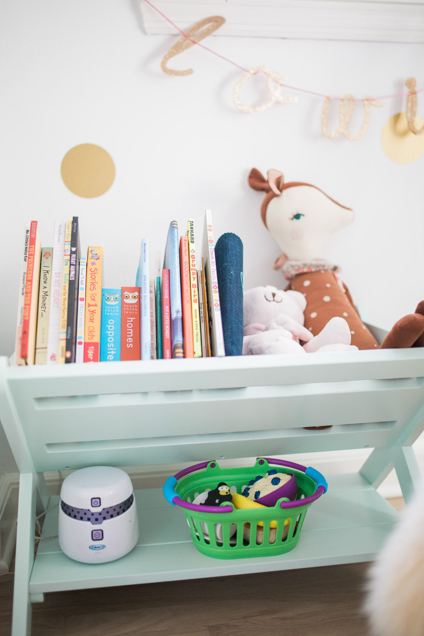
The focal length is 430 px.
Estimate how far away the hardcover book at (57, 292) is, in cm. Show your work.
Endpoints: (59, 220), (51, 364)
Physical size ≈ 27.0 cm
Apparent size = √((59 - 51)² + (364 - 220)²) = 144 px
Distance from the camera = focal length × physical size / apparent size = 430 × 27.0 / 144 = 80.6 cm
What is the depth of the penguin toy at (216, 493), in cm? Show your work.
Endpoints: (205, 499), (232, 499)
Physical size ≈ 5.5 cm
Apparent size = 232 - 205 = 27 px
Distance from the camera = focal length × physical size / apparent size = 430 × 5.5 / 27 = 87.6 cm
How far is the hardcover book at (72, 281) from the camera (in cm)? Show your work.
Endpoints: (76, 216), (69, 363)
Physical size ≈ 27.2 cm
Apparent size = √((76 - 69)² + (363 - 216)²) = 147 px
Distance from the camera = focal length × physical size / apparent size = 430 × 27.2 / 147 = 79.6 cm
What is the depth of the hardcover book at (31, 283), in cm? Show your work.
Endpoints: (35, 220), (26, 364)
Physical size ≈ 26.2 cm
Apparent size = √((35 - 26)² + (364 - 220)²) = 144 px
Distance from the camera = focal length × physical size / apparent size = 430 × 26.2 / 144 = 78.2 cm
